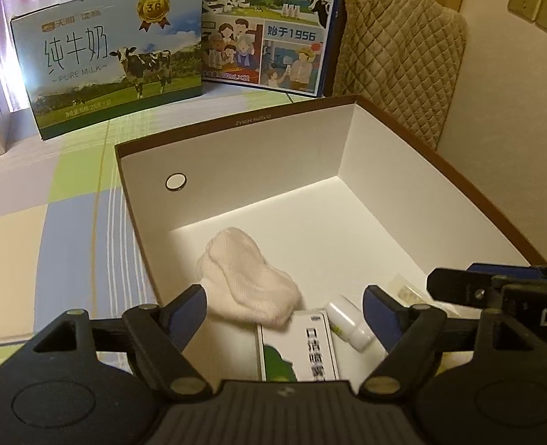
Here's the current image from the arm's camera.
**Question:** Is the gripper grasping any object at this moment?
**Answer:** No, the gripper does not appear to be grasping any object.

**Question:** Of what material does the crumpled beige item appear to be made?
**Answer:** Soft fabric or a similar material

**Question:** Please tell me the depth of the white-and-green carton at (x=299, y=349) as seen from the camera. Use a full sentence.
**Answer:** The camera sees the white-and-green carton at (x=299, y=349) at a depth of 22.8 cm.

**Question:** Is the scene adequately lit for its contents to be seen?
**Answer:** Yes, the scene is lit well enough for its contents to be seen clearly.

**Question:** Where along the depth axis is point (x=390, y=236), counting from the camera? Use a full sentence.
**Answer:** The z-distance from the camera to point (x=390, y=236) is 34.5 cm.

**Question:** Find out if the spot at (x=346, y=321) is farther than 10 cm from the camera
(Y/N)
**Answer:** Y

